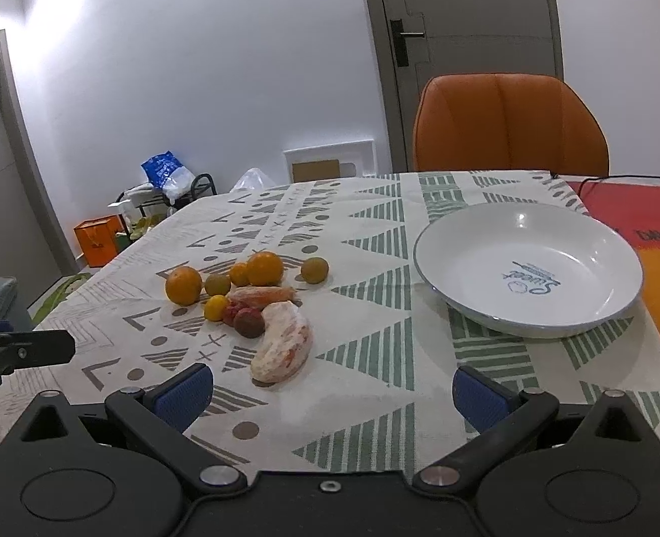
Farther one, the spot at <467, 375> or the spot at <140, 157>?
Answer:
the spot at <140, 157>
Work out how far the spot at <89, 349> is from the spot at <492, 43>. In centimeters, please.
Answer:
roughly 179.4 centimetres
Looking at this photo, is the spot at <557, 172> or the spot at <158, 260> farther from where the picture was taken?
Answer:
the spot at <557, 172>
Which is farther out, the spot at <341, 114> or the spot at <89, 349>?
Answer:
the spot at <341, 114>
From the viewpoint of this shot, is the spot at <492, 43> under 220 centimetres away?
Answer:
yes
